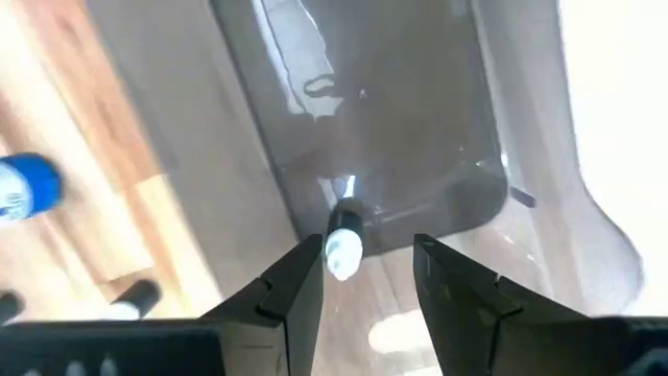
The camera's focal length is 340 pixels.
Operator: If this image were projected onto a thin screen and watched from behind the screen, would the blue-labelled bottle @ (x=31, y=186) appear to the left or right of the white cap @ (x=344, y=240)? Answer in JSON.
Robot: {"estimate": "right"}
Operator: Rotate the picture 270 degrees clockwise. Does the blue-labelled bottle @ (x=31, y=186) end up below or above the white cap @ (x=344, y=240)? Answer in JSON.
Robot: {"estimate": "below"}
